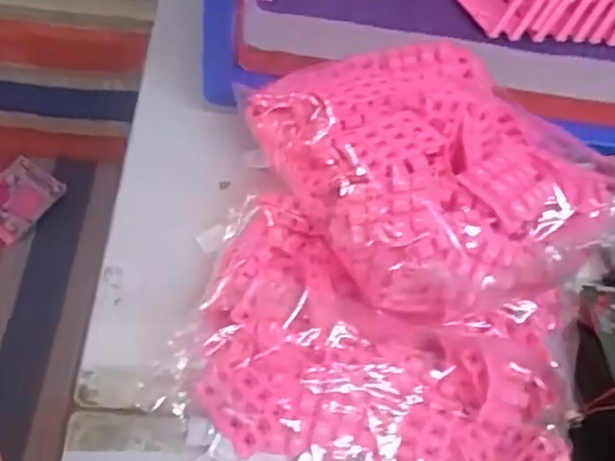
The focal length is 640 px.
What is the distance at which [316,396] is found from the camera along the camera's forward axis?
1.350 feet

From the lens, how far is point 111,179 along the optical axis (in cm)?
132.1

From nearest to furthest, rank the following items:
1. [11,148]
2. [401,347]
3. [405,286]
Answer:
[405,286] < [401,347] < [11,148]

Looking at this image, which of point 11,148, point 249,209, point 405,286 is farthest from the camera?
point 11,148

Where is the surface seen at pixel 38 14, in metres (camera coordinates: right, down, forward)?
(-0.463, -0.369, 1.101)

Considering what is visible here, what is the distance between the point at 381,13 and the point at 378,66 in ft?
0.671

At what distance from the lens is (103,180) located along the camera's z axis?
4.353 ft

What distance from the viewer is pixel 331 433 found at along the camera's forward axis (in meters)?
0.415

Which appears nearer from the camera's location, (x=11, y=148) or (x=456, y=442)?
(x=456, y=442)

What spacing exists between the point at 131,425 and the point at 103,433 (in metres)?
0.019

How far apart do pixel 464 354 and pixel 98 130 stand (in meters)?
1.055

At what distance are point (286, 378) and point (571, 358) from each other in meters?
0.207

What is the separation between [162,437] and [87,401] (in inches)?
2.23

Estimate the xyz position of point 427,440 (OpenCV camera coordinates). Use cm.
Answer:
(7.9, 13.9, 41.6)

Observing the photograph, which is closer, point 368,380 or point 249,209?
point 368,380

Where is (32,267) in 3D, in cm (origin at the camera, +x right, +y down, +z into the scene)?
(-53.9, 7.5, 122.9)

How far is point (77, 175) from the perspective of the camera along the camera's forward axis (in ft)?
4.271

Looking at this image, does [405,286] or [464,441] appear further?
[464,441]

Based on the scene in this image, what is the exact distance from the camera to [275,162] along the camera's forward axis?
49.7 cm

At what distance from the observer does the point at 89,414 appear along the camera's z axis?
1.411 ft

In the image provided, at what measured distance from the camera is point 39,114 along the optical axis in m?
1.285

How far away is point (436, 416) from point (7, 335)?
0.966 metres

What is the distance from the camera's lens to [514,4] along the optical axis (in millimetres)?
636
